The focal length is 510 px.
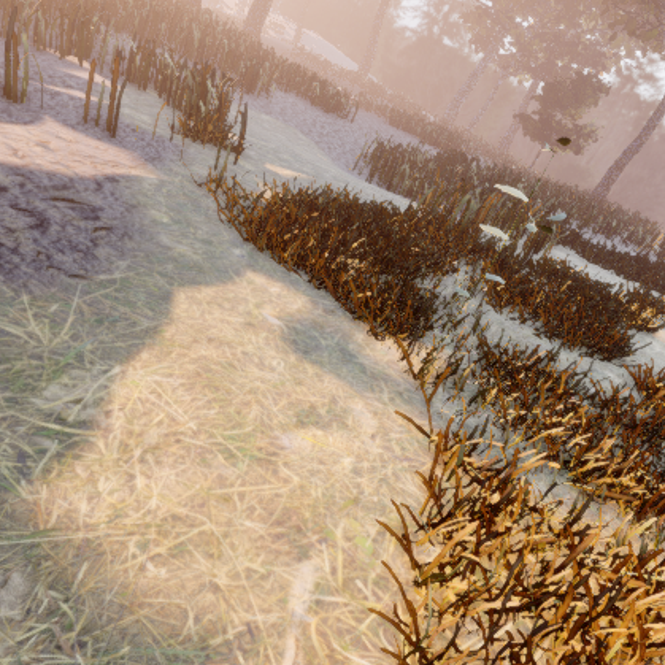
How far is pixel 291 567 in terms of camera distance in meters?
2.52

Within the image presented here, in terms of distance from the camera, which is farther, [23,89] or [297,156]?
[297,156]

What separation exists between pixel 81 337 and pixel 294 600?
235 centimetres

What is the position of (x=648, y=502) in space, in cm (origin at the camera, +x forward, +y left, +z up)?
(428, -268, -146)

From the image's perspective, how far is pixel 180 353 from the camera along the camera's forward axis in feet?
12.6

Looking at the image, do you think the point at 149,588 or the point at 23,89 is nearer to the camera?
the point at 149,588

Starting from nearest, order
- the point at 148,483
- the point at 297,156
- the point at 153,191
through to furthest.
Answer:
the point at 148,483
the point at 153,191
the point at 297,156

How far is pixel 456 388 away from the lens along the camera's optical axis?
4871mm

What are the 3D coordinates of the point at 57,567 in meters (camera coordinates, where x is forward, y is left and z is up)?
(2.06, 1.19, -1.02)

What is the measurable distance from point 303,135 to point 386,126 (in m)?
17.5

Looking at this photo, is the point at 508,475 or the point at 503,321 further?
the point at 503,321

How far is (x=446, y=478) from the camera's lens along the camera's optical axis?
3.79 meters

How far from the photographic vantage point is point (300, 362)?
4422mm

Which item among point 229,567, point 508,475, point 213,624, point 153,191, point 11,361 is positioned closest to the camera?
point 213,624

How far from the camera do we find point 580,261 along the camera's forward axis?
1607 centimetres

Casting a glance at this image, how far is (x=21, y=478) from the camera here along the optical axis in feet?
7.80

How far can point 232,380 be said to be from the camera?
3.79 metres

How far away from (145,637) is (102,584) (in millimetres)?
304

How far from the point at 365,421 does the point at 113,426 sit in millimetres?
1920

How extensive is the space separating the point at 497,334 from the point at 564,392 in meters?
1.64

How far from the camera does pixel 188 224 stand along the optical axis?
245 inches

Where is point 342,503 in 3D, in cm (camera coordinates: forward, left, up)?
(308, -6, -108)

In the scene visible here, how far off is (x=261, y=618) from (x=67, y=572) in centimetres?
88
